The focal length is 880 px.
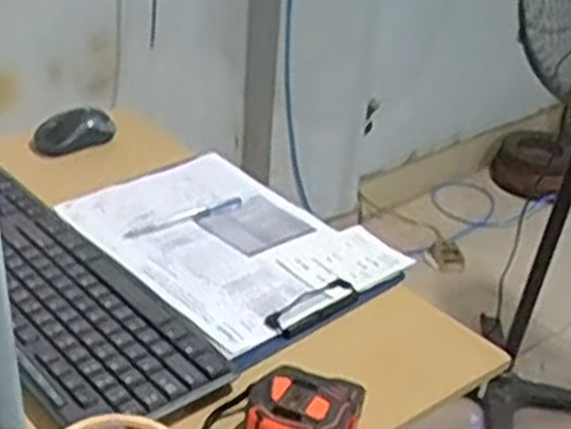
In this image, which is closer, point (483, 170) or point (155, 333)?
point (155, 333)

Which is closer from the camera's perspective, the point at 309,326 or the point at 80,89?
the point at 309,326

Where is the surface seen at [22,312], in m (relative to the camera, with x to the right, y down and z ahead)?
(-0.214, 0.080, 0.701)

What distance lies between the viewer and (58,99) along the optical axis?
186.7cm

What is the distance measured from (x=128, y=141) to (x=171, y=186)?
0.126 m

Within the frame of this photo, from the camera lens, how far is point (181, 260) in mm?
803

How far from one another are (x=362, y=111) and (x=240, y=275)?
1.614m

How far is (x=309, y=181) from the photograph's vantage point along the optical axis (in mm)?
2378

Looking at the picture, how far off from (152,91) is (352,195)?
709mm

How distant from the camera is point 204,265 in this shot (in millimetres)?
801

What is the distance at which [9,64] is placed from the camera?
71.68 inches

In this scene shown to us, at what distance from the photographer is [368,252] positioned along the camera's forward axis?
834 mm

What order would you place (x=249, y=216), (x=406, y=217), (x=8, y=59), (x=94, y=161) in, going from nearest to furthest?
1. (x=249, y=216)
2. (x=94, y=161)
3. (x=8, y=59)
4. (x=406, y=217)

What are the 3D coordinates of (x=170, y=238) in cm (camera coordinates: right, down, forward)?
(-11.0, 2.3, 83.4)

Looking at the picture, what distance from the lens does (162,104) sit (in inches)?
83.50

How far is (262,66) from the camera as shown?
216.3 cm

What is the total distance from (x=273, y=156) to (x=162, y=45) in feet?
1.484

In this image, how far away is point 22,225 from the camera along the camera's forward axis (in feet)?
2.663

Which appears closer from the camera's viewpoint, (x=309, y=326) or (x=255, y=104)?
(x=309, y=326)

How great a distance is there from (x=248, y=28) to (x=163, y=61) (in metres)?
0.229

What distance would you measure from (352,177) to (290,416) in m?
1.942

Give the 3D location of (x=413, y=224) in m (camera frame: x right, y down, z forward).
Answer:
(0.419, 0.032, 2.904)

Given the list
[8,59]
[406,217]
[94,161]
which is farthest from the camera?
[406,217]
